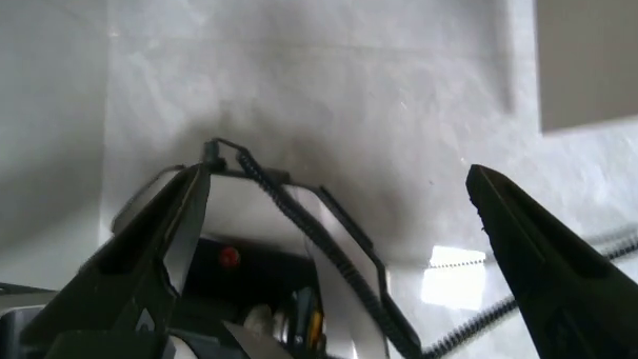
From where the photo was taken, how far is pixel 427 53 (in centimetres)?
65.6

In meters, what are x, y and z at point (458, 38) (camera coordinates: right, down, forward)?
(0.261, -0.264, 0.645)

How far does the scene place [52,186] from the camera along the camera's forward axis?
0.73 metres

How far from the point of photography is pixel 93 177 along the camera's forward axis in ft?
2.65

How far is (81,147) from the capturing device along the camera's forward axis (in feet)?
2.54

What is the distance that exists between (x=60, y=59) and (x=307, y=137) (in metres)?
0.54

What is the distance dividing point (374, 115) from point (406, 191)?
0.16 meters

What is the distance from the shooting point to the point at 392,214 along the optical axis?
0.69 m

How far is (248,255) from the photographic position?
0.50 meters

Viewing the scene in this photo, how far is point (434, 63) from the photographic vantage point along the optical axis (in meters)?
0.66

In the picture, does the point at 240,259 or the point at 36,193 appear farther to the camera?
the point at 36,193

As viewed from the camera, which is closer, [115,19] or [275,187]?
[275,187]

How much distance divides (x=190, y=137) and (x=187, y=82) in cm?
11.8

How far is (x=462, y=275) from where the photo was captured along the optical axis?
0.69 meters

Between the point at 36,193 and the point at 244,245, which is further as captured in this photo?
the point at 36,193

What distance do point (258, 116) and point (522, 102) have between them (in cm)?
51.3

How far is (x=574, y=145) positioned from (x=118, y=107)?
95.3cm

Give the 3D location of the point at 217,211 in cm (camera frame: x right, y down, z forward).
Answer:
(-14.9, 4.7, 50.2)

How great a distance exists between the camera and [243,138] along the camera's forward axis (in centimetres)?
73.6

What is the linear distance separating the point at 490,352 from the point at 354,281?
0.41 meters

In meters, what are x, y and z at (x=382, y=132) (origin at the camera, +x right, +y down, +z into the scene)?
(0.126, -0.093, 0.683)
